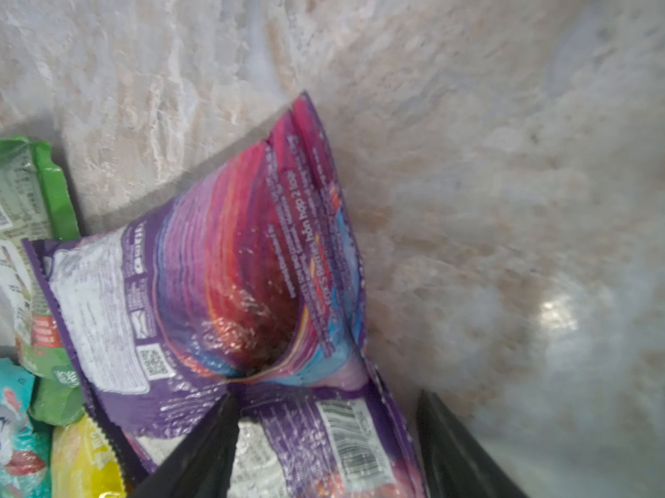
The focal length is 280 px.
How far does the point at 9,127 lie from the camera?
148mm

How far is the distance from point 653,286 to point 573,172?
0.103 feet

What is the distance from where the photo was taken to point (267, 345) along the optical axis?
8.0 cm

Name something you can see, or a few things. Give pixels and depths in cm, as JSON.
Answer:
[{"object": "purple packet", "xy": [218, 276], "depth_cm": 7.7}]

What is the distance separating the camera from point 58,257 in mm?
115

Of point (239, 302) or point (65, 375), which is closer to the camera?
point (239, 302)

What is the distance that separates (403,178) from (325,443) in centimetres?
8.2

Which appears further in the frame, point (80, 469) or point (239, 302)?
point (80, 469)

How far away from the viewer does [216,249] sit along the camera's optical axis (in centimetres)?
7.6

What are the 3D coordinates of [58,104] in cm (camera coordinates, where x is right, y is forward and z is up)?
(-12.9, 12.9, 6.4)

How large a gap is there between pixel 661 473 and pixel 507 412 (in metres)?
0.036

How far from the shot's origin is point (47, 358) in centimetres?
15.1

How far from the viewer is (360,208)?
0.290 ft

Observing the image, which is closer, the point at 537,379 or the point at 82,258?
the point at 537,379

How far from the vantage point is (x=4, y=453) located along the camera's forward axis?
179 mm

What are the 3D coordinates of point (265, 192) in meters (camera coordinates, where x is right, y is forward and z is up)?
(-0.017, 0.071, 0.013)

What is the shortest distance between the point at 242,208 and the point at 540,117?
76 mm

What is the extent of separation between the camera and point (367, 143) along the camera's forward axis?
0.273 feet
